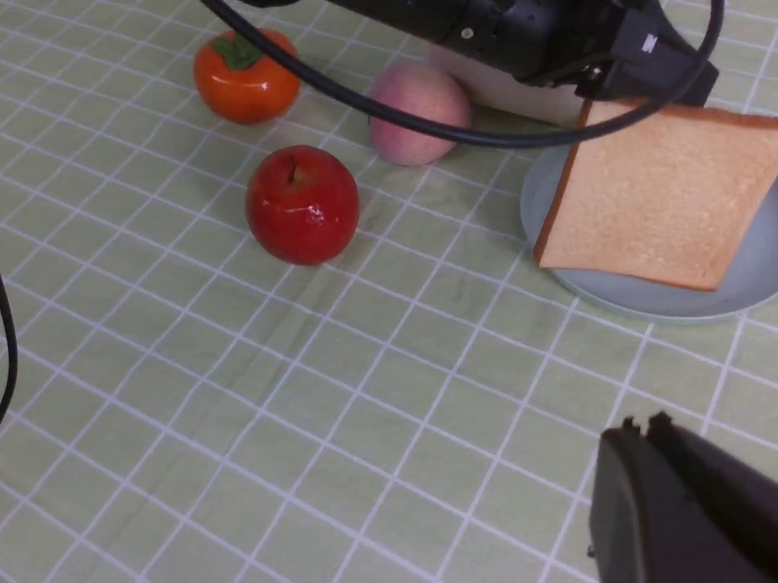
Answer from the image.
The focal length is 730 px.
Prompt: I'm wondering whether the toast slice is less wide than 8.2 cm. (Y/N)
Response: N

